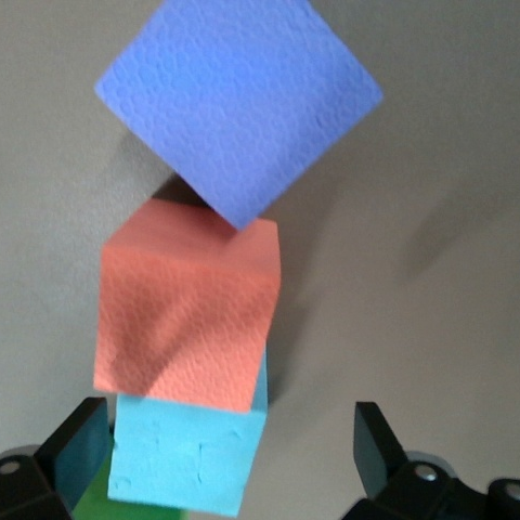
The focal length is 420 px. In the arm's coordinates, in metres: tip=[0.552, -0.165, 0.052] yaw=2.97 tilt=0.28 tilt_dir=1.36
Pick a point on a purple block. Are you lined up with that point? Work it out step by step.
Purple block: at (237, 99)
Where the gripper would land: (231, 420)
Offset right in the picture ≈ 0.007 m
Offset up in the picture ≈ 0.118 m
Picture right, in the arm's axes = (cos(yaw), sin(yaw)) = (cos(2.97), sin(2.97)) = (-0.985, 0.171)
Picture up, in the arm's axes = (-sin(yaw), cos(yaw)) = (-0.171, -0.985)
Move = offset right × picture right + offset up × picture up = 0.007 × (-0.985, 0.171) + 0.118 × (-0.171, -0.985) = (-0.027, -0.115) m
Target = tip + move = (0.552, -0.165) + (-0.027, -0.115) = (0.525, -0.280) m
Distance to move = √((-0.027)² + (-0.115)²) = 0.118 m
Lined up (within 0.02 m)? 0.118 ≥ 0.02, so no
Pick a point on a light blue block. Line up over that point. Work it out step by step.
Light blue block: at (189, 460)
Where the gripper would land: (231, 420)
Offset right in the picture ≈ -0.020 m
Offset up in the picture ≈ -0.022 m
Picture right, in the arm's axes = (cos(yaw), sin(yaw)) = (cos(2.97), sin(2.97)) = (-0.985, 0.171)
Picture up, in the arm's axes = (-sin(yaw), cos(yaw)) = (-0.171, -0.985)
Move = offset right × picture right + offset up × picture up = -0.020 × (-0.985, 0.171) + (-0.022) × (-0.171, -0.985) = (0.023, 0.018) m
Target = tip + move = (0.552, -0.165) + (0.023, 0.018) = (0.575, -0.147) m
Distance to move = √(0.023² + 0.018²) = 0.029 m
Lined up to begin with (within 0.02 m)? 0.029 ≥ 0.02, so no
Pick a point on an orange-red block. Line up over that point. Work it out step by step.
Orange-red block: at (189, 314)
Where the gripper would land: (231, 420)
Offset right in the picture ≈ -0.013 m
Offset up in the picture ≈ 0.051 m
Picture right, in the arm's axes = (cos(yaw), sin(yaw)) = (cos(2.97), sin(2.97)) = (-0.985, 0.171)
Picture up, in the arm's axes = (-sin(yaw), cos(yaw)) = (-0.171, -0.985)
Move = offset right × picture right + offset up × picture up = -0.013 × (-0.985, 0.171) + 0.051 × (-0.171, -0.985) = (0.004, -0.052) m
Target = tip + move = (0.552, -0.165) + (0.004, -0.052) = (0.556, -0.217) m
Distance to move = √(0.004² + (-0.052)²) = 0.052 m
Lined up to begin with (within 0.02 m)? 0.052 ≥ 0.02, so no
